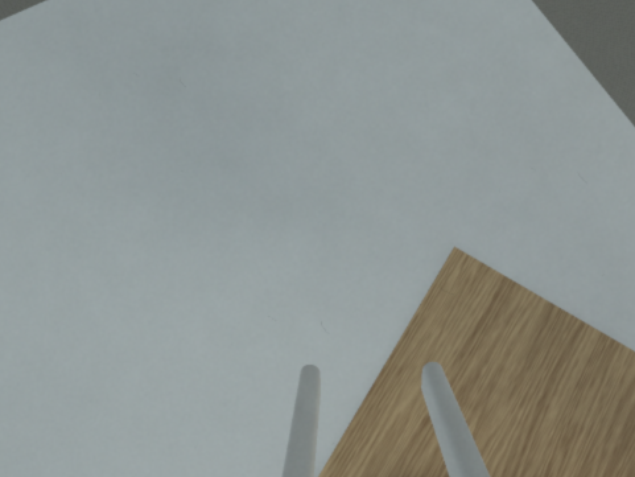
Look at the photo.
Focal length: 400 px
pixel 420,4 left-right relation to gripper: Right
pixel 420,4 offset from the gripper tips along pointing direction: 25.2 cm
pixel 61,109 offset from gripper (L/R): Left 22.9 cm
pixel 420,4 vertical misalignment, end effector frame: Up 19.8 cm
